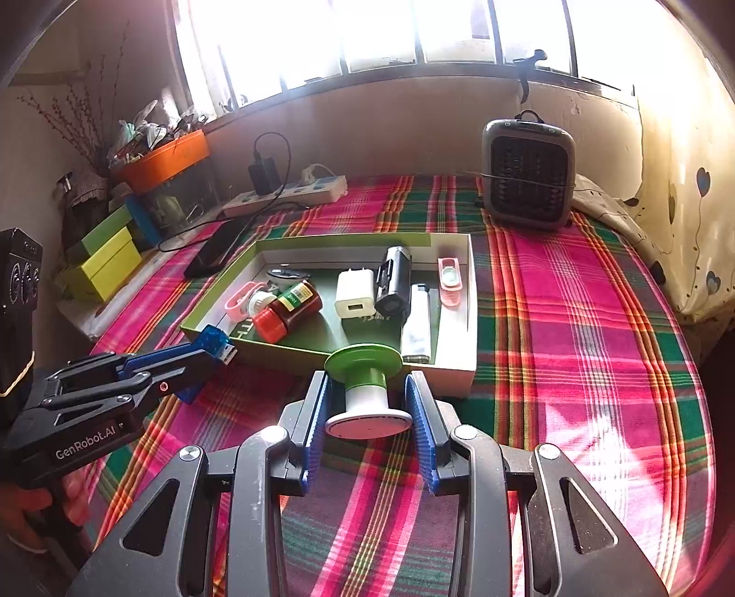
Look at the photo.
Point 285,279 is at a depth of 262 millimetres.
By my estimate, point 300,516 is 131 millimetres from the camera.
The distance from point 175,506 to point 285,279 is 232 millimetres.
Between point 175,506 and point 180,258, the lens is nearest to point 175,506.
